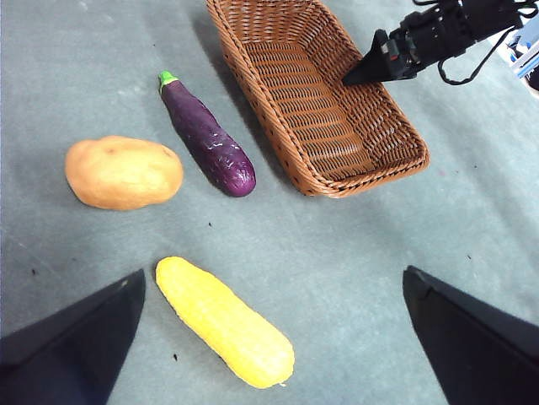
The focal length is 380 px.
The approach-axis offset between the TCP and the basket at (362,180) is 25.4 centimeters.
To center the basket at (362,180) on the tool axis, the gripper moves 8.7 centimeters right and 4.2 centimeters down.
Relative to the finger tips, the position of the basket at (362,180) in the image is higher.
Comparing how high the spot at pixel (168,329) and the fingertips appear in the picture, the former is lower.
